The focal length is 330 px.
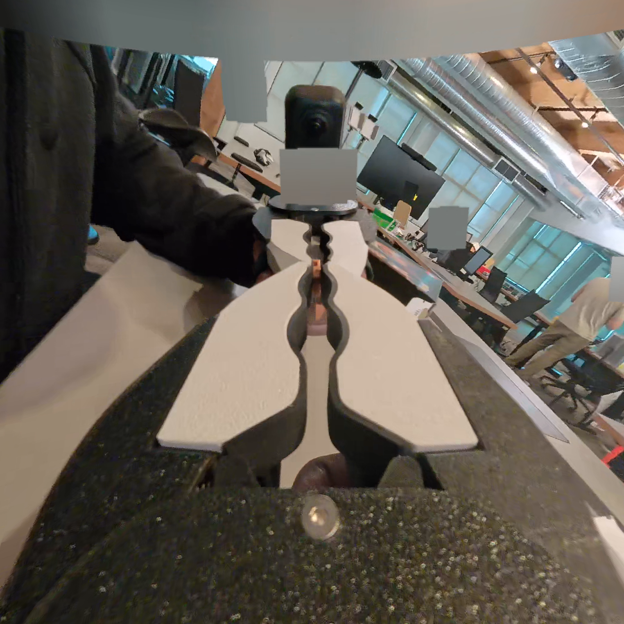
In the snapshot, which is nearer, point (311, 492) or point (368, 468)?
point (311, 492)

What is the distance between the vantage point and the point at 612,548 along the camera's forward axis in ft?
0.965

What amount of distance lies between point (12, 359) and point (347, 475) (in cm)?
19.6

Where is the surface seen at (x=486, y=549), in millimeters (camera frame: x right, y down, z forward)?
(25, 33, 49)

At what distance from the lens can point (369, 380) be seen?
0.078 metres

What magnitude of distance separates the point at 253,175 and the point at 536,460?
6.201 ft

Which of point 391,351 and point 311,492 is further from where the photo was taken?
point 391,351

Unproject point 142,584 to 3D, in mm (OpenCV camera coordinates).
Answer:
(-22, 35, 46)

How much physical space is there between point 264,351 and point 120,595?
4.9cm

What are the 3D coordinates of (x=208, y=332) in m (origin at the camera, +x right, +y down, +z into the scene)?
(-0.028, 0.005, 0.091)

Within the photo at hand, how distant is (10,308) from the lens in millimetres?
183

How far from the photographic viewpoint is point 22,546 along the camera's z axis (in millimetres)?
130

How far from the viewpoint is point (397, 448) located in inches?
2.59

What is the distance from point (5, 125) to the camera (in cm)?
16.1

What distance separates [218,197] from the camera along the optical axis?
0.347 m

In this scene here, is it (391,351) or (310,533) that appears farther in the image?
(391,351)

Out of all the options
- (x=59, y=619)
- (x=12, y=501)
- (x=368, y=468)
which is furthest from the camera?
(x=12, y=501)

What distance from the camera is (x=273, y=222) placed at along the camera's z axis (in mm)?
234

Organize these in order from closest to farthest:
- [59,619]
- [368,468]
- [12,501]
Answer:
[59,619] → [368,468] → [12,501]

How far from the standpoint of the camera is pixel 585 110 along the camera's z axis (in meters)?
4.268

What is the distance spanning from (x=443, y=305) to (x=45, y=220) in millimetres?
912

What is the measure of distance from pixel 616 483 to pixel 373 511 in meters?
0.674
